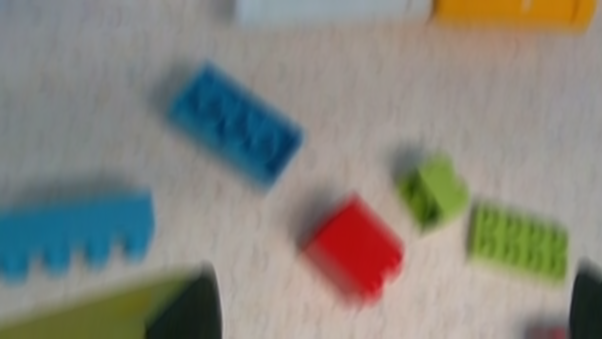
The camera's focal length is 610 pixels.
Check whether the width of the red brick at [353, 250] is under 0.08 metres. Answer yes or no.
Yes.
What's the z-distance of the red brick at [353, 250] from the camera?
It's about 0.296 metres away.
